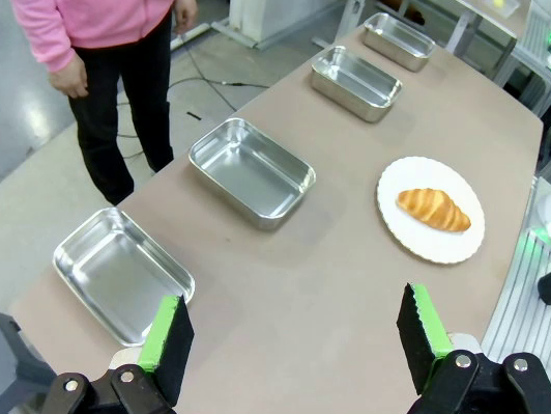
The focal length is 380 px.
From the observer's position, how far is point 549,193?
0.861 meters

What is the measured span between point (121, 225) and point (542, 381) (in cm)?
53.1

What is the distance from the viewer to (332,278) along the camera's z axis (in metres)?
0.561

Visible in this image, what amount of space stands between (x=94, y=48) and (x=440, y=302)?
916 mm

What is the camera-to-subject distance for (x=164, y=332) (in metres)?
0.114

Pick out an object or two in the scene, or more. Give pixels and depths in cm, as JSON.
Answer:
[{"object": "bread", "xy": [432, 209], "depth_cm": 61.2}]

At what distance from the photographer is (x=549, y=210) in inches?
33.16

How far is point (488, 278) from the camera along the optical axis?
602 mm

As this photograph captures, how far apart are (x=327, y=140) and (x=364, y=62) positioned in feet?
0.766

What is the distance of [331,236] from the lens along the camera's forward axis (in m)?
0.599

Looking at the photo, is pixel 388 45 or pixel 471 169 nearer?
pixel 471 169

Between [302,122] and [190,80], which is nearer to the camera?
[302,122]

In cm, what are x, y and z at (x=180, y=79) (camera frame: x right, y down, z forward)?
(-53.4, -72.0, 199.6)

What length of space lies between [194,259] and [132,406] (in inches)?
18.38

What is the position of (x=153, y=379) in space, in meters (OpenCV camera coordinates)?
(-0.035, 0.051, 0.098)

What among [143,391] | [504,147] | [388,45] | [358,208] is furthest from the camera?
[388,45]

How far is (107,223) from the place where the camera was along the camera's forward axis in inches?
20.14

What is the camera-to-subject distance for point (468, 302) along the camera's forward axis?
22.55 inches
